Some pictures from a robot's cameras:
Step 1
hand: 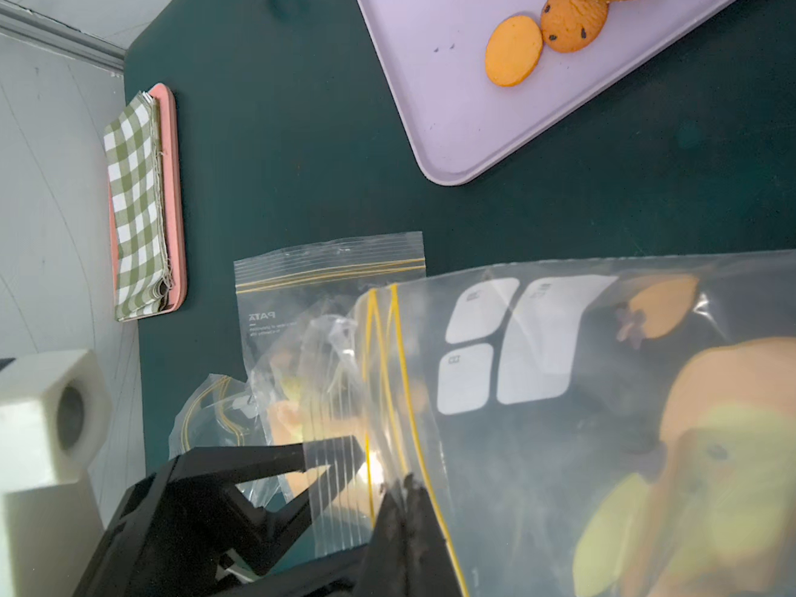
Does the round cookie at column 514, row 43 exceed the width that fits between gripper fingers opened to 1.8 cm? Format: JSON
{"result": true}
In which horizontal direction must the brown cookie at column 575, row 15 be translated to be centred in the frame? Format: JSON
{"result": "left"}
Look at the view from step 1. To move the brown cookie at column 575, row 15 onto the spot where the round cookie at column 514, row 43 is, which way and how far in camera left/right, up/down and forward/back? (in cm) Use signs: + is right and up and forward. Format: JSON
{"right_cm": -3.2, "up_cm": -0.3, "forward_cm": 2.5}
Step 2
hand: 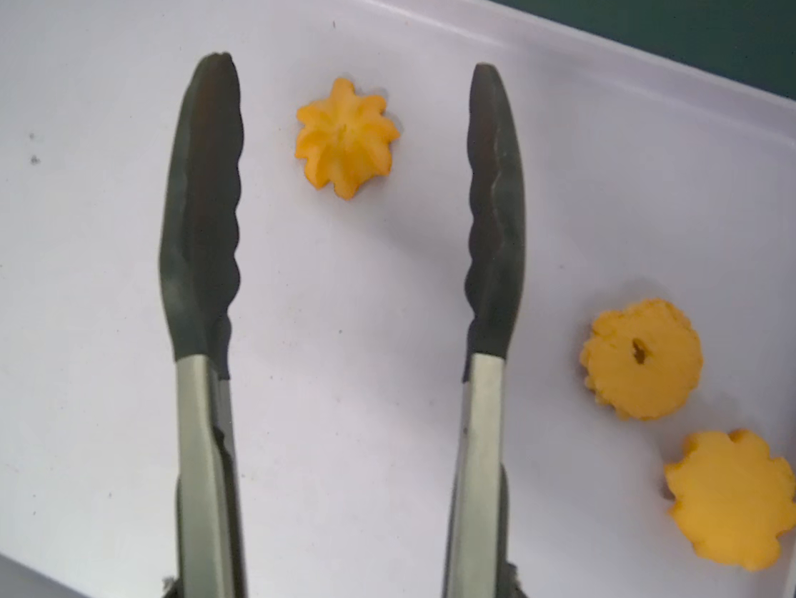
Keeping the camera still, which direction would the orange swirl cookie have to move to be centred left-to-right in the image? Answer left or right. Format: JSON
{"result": "left"}
